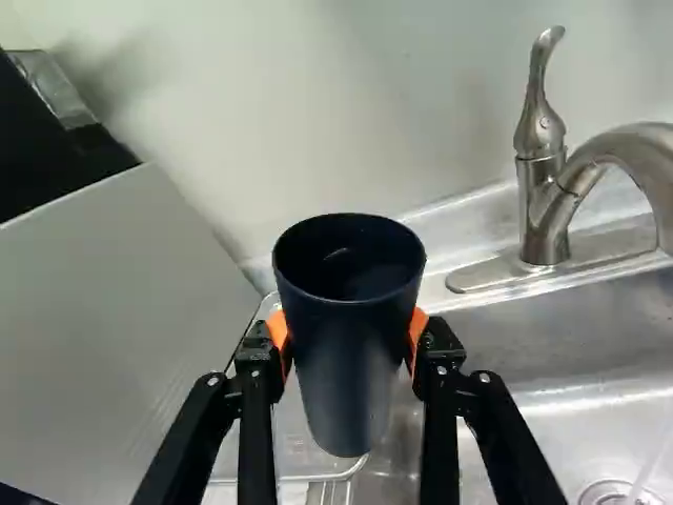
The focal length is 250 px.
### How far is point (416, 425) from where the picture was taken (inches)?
12.7

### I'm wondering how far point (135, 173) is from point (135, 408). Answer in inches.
11.5

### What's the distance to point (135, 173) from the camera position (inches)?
13.2

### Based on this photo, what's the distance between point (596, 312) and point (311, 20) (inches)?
20.7

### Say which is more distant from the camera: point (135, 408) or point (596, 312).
point (596, 312)

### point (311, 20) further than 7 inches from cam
yes

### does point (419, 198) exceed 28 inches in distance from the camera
no

